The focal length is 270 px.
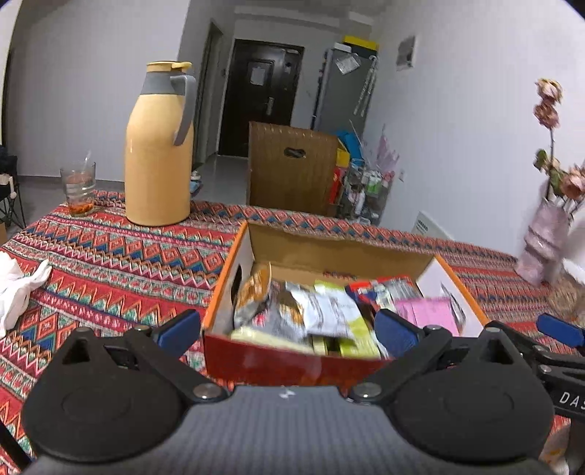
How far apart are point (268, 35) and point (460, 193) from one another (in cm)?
415.3

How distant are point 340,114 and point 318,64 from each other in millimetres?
1932

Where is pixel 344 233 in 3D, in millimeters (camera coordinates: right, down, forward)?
(124, -23, 592)

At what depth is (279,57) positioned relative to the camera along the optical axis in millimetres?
3770

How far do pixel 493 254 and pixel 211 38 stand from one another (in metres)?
3.920

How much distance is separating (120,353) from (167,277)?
29.9 centimetres

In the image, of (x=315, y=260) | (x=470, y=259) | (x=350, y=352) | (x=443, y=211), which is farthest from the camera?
(x=443, y=211)

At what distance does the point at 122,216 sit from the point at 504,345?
602 millimetres

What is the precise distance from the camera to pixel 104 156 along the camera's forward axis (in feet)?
7.654

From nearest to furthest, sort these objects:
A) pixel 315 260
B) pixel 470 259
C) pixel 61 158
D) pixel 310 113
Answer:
pixel 315 260, pixel 470 259, pixel 61 158, pixel 310 113

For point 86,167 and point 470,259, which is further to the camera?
point 470,259

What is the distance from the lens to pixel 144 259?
381 mm

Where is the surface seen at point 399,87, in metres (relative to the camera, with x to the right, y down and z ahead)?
(0.928, -1.306, 1.871)

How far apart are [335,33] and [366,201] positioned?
3.449 m

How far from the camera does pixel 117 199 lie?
1.817 feet

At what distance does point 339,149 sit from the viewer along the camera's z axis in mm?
2524

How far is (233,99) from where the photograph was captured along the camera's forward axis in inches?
161.41

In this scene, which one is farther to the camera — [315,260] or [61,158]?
[61,158]

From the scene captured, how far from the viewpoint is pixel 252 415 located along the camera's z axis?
0.050m

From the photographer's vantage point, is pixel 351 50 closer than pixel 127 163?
No

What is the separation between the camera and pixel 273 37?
3.550 metres

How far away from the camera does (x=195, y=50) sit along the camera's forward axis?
229.8 cm

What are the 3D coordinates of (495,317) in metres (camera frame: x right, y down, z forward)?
(0.388, 0.138, 0.391)
